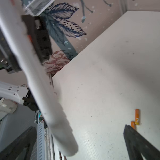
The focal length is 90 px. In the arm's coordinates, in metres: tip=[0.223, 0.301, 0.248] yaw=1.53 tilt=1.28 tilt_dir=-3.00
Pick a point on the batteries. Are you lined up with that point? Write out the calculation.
Batteries: at (137, 117)
Going straight down, the gripper lands at: (123, 153)
Gap right in the image: about 0.066 m
Gap up in the image: about 0.075 m
Image right, in the arm's axes = (cos(yaw), sin(yaw)) = (cos(1.53), sin(1.53)) = (0.041, 0.999)
Image up, in the arm's axes = (-sin(yaw), cos(yaw)) = (-0.999, 0.041)
Move = gap right * image right + gap up * image up = 0.066 * (0.041, 0.999) + 0.075 * (-0.999, 0.041) = (-0.072, 0.069) m
Goal = tip + move = (0.223, 0.301) + (-0.072, 0.069) = (0.151, 0.370) m
Length of the move = sqrt((-0.072)^2 + 0.069^2) = 0.100 m
Lined up (within 0.02 m)? 0.100 >= 0.02, so no
